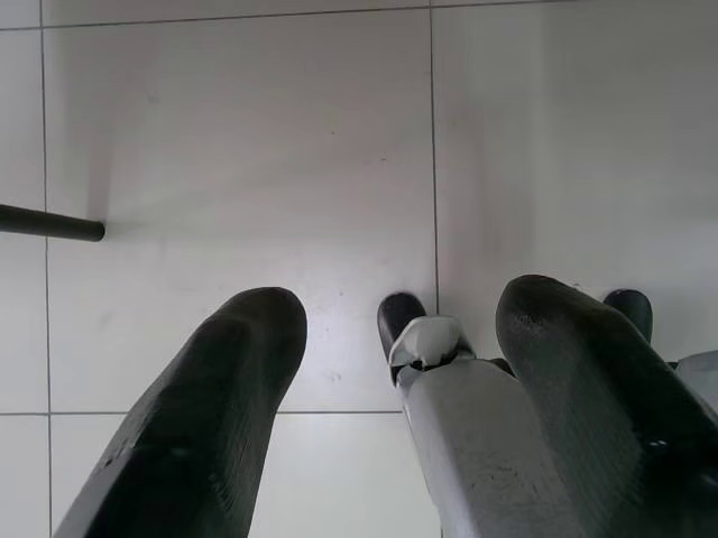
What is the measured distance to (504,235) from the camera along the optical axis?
24.96 inches

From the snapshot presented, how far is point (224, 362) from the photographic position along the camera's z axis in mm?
66

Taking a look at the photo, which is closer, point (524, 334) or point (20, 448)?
point (524, 334)

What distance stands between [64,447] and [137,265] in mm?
292

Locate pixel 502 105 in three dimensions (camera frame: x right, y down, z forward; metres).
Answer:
(0.189, -0.224, 0.632)

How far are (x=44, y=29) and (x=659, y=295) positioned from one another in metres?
0.943

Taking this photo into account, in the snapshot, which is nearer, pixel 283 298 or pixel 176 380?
pixel 176 380

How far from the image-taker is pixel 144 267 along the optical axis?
659mm

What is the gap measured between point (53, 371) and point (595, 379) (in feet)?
2.581

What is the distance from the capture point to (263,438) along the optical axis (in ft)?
0.260

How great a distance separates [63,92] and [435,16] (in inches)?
21.75

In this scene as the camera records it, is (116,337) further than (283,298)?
Yes

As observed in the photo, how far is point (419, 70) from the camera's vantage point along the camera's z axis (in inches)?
24.54

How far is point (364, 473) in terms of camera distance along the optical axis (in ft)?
2.117

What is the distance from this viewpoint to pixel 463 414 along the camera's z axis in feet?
0.651

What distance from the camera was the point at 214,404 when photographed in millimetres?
61

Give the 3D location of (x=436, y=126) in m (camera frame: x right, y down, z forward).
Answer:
(0.100, -0.198, 0.638)

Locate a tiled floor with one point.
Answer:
(247,136)
